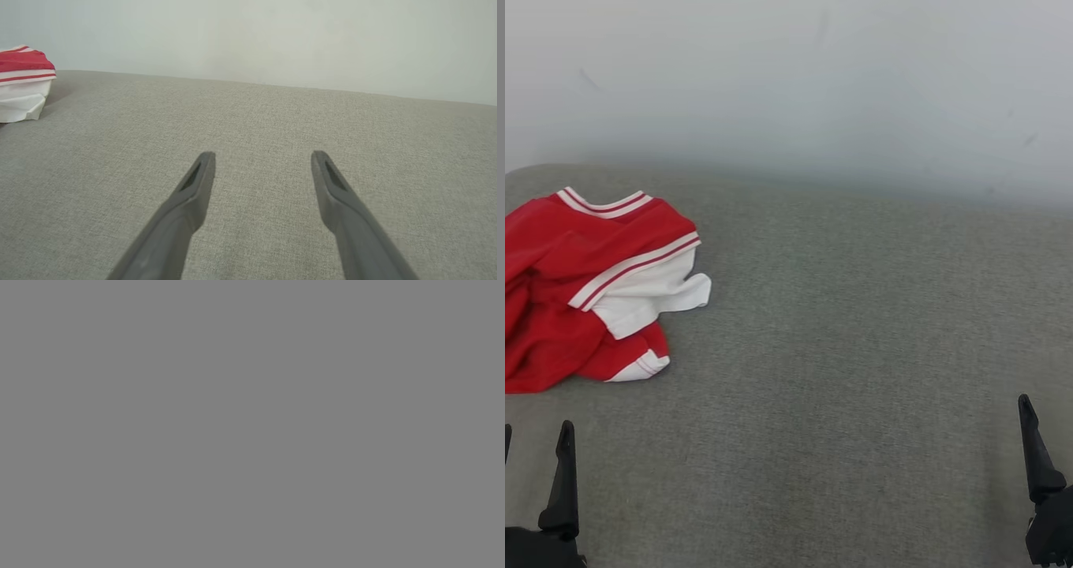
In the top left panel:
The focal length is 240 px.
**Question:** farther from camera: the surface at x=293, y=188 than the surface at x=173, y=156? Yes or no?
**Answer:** no

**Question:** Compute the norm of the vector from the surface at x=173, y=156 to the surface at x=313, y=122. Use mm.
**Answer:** about 159 mm

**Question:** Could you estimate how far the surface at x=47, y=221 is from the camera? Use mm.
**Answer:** about 205 mm

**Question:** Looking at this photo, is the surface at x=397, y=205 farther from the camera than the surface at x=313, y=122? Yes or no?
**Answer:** no

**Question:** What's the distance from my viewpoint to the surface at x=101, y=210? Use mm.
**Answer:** about 208 mm

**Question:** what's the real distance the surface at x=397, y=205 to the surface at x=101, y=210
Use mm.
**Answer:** about 242 mm

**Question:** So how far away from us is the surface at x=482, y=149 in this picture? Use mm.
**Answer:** about 237 mm

